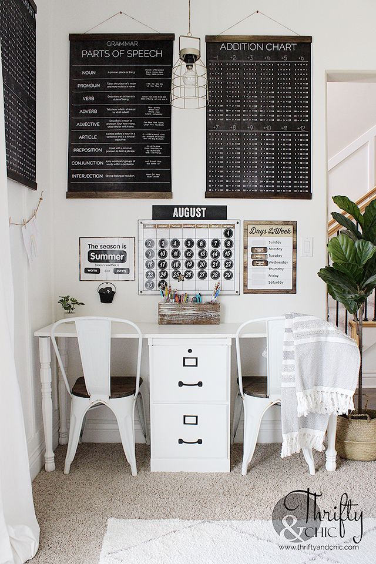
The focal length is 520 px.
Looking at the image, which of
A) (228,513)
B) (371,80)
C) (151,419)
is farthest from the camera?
(371,80)

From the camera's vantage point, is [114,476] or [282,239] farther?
[282,239]

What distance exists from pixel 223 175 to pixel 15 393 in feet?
6.05

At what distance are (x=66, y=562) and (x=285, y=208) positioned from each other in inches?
88.8

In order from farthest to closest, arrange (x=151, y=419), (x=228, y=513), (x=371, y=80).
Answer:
(x=371, y=80) → (x=151, y=419) → (x=228, y=513)

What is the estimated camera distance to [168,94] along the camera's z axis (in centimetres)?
317

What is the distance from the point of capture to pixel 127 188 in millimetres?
3184

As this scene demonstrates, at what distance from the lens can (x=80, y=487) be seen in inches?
103

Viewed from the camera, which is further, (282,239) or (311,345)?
(282,239)

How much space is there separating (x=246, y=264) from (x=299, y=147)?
31.3 inches

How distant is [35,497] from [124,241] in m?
1.54

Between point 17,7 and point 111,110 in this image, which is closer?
point 17,7

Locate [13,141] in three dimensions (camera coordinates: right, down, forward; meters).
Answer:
(-0.85, -0.69, 2.51)

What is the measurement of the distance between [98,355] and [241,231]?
3.97ft

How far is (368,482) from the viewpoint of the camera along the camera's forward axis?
104 inches

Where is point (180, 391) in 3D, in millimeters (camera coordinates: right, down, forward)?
(-39, 589, 2771)

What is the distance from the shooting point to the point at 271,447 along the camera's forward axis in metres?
3.15

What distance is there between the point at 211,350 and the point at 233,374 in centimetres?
58

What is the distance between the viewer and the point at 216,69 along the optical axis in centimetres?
318

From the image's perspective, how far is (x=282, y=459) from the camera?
2.96 m

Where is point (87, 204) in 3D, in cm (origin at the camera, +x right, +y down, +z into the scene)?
(-63, -48, 322)

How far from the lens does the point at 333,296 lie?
2.91 m

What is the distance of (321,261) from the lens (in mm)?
3246
